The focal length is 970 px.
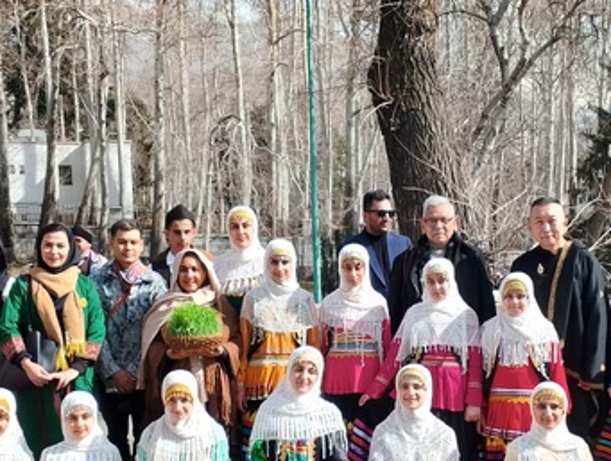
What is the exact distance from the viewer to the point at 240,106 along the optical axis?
25.4 meters

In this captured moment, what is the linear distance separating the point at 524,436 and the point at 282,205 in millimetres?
27660

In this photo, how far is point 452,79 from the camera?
18246 millimetres

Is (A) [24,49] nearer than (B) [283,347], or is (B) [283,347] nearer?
(B) [283,347]

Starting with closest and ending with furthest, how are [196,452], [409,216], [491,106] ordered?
[196,452], [409,216], [491,106]

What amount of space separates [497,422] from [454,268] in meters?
0.90

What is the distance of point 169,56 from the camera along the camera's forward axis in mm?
28384

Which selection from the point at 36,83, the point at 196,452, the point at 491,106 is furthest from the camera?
the point at 36,83

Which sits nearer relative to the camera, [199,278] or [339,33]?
[199,278]

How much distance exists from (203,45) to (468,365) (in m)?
27.8

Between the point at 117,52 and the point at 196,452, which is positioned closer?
the point at 196,452

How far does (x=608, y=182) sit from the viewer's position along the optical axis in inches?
543

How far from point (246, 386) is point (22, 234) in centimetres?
2758

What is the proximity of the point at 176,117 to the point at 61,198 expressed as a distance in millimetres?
10674

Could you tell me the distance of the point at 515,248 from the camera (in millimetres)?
9569

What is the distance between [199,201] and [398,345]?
1132 inches

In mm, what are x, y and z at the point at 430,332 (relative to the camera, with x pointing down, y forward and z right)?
(522, 4891, 642)

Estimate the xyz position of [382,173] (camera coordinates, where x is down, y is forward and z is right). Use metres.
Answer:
(-2.19, 37.95, 3.01)

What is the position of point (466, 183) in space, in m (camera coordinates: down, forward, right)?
(-0.43, 9.06, 1.51)

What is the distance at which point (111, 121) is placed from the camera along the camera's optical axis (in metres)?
39.5

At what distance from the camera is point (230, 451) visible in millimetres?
5124

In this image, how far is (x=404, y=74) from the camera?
855 centimetres

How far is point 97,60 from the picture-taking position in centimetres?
2591
